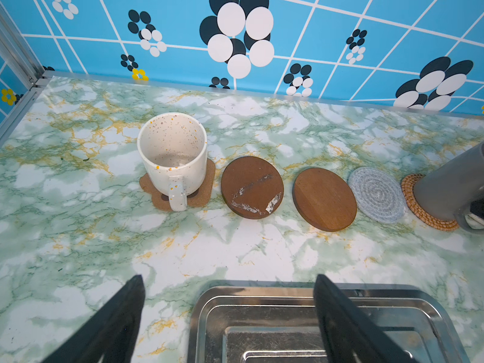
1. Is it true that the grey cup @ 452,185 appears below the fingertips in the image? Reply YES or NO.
NO.
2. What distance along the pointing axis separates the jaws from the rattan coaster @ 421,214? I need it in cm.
Around 22.4 cm forward.
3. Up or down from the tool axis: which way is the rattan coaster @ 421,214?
Go down.
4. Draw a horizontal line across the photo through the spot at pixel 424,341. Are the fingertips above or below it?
In the photo, the fingertips are above the spot at pixel 424,341.
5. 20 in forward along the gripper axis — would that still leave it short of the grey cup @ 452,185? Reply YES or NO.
NO
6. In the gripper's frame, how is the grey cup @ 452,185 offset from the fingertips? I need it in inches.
It's 14.0 in right, 3.1 in down and 8.2 in forward in the gripper's frame.
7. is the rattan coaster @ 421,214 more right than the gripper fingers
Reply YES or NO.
YES
